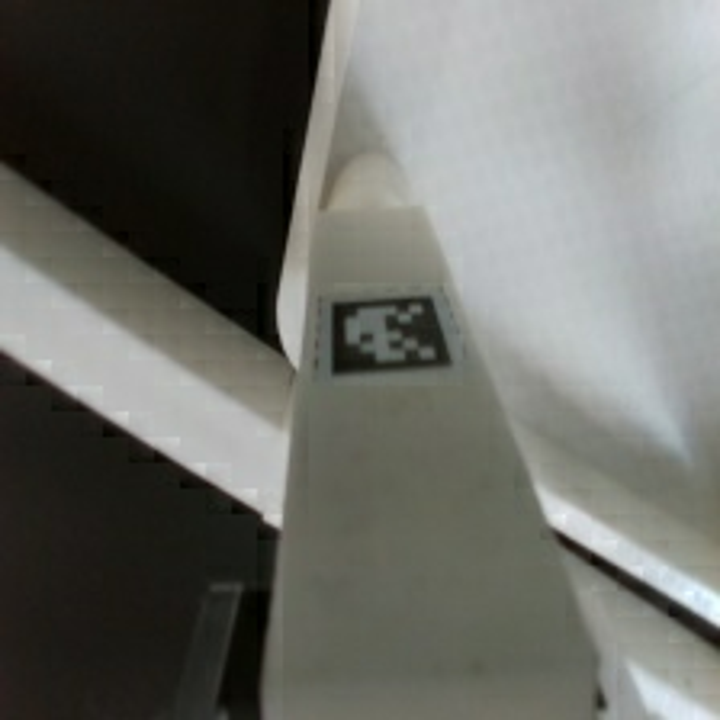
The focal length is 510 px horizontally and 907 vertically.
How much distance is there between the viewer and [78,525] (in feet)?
0.697

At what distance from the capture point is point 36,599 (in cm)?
22.3

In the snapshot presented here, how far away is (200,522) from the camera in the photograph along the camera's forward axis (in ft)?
0.691

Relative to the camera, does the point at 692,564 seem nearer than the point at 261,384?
No

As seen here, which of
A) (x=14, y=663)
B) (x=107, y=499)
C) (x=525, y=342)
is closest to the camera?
(x=525, y=342)

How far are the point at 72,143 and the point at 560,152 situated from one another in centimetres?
16.6

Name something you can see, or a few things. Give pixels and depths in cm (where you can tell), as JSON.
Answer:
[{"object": "gripped leg", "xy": [403, 515]}, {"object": "tabletop", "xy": [564, 226], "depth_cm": 17.5}]

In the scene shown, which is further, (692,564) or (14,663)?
(14,663)

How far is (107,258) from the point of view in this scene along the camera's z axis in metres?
0.176

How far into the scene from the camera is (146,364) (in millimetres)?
161

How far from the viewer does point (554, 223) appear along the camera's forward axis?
0.575 feet

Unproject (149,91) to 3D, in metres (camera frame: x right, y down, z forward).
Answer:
(-0.072, -0.049, 0.171)

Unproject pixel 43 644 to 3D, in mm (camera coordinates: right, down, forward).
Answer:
(-145, 74, 229)

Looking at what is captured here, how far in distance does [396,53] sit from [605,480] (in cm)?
12.1

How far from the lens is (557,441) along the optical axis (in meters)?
0.194

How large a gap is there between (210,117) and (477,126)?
90 millimetres

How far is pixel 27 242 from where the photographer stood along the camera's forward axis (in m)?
0.162

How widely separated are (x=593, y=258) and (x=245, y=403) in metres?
0.122
